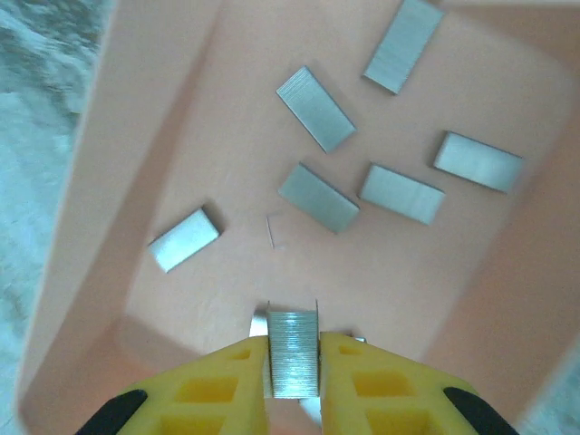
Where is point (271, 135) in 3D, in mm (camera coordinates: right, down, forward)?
(-7, -28, 121)

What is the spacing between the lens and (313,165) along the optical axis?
0.123 m

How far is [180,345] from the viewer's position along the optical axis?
143 mm

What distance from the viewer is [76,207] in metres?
0.093

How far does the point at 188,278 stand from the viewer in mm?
137

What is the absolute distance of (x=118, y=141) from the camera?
0.098 metres

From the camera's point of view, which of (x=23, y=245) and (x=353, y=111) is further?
(x=23, y=245)

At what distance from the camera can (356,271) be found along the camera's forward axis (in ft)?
0.426

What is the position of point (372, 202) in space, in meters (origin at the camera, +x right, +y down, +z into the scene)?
(0.028, -0.005, 0.120)

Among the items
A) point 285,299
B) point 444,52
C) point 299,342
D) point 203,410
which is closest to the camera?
point 203,410

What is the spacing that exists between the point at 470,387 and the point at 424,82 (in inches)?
3.55

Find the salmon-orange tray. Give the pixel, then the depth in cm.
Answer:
[149,127], 10.9 cm

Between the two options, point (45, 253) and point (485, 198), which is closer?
point (485, 198)

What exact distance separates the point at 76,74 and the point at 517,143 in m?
0.153

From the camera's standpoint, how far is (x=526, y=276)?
0.345 feet

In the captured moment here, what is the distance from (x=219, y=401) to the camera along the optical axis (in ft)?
0.233

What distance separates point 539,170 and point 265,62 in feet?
0.320

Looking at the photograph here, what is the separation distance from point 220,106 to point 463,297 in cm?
11.0
